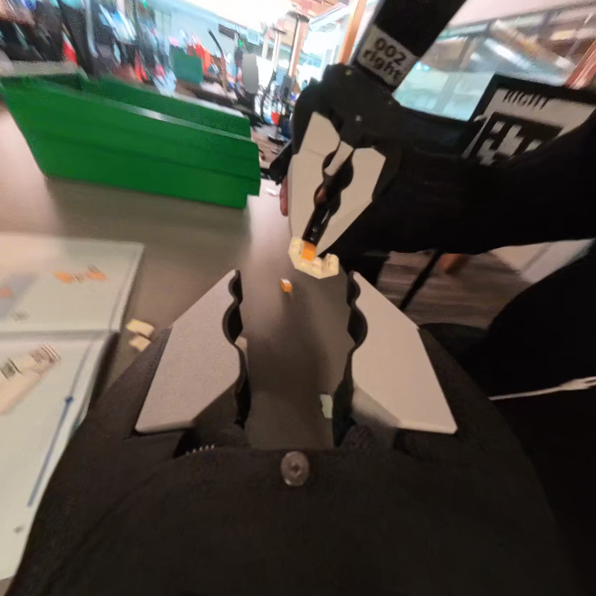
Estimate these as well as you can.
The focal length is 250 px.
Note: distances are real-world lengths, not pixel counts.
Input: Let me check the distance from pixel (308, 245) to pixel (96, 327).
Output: 16.6 cm
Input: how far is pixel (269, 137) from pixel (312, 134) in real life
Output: 573.6 cm
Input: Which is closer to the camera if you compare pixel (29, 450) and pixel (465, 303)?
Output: pixel (29, 450)
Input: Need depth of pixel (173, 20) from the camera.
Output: 424.2 cm
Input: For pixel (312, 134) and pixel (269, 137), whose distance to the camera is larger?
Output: pixel (269, 137)
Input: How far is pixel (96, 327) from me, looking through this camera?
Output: 18.4 cm
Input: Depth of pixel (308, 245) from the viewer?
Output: 16.0 cm
